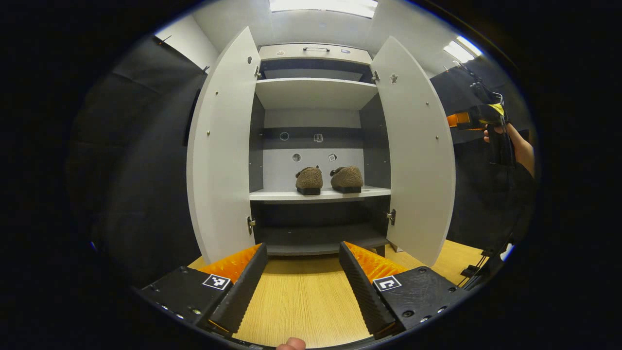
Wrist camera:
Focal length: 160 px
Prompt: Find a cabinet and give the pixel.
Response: <316, 92>

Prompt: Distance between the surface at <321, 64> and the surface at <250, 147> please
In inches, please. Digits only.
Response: 20.1

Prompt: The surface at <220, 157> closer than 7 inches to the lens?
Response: Nope

